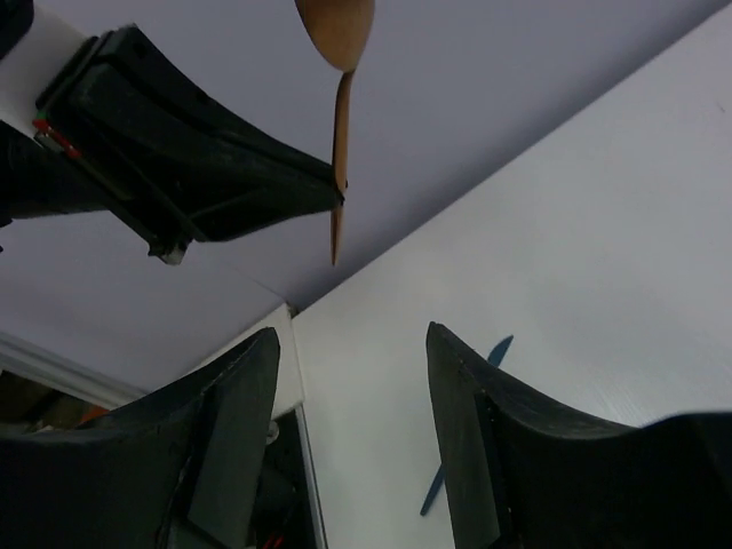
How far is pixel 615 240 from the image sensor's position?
1.456ft

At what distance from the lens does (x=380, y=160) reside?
576 mm

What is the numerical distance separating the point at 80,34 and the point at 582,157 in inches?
19.69

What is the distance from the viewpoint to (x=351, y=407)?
0.52m

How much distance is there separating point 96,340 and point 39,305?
0.09 meters

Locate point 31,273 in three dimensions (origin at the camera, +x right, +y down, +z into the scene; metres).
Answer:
(-0.421, -0.005, 0.559)

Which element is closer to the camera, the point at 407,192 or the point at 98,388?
the point at 407,192

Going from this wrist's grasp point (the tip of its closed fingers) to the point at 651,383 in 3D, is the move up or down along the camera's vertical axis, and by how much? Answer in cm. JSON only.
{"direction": "down", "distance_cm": 6.5}

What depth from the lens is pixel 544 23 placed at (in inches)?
20.23

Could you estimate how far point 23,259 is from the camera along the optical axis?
54.3 cm

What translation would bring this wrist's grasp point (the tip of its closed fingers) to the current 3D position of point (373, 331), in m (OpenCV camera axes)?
(0.012, 0.047, 0.415)

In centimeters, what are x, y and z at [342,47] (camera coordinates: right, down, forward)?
(-0.9, -7.9, 15.4)

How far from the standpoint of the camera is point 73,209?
244mm

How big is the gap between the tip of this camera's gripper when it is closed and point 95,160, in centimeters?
14.8

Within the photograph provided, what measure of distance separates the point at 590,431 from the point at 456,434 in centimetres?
4.4

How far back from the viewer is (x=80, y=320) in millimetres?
621

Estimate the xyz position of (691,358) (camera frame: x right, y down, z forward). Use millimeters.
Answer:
(253, 63, 350)

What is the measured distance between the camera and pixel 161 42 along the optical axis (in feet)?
1.43

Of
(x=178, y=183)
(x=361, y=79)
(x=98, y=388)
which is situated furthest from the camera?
(x=98, y=388)

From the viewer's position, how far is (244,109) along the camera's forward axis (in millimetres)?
496

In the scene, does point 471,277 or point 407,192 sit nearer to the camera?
point 471,277

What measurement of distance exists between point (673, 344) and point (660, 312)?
3.1 cm

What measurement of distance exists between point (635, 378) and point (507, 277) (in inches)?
6.57

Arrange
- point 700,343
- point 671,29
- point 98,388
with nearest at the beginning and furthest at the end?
point 700,343 → point 671,29 → point 98,388

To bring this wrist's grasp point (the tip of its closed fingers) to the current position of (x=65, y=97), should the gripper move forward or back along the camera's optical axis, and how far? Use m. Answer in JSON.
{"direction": "forward", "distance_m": 0.043}

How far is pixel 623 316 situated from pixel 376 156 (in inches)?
13.16

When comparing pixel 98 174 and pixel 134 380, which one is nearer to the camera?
pixel 98 174
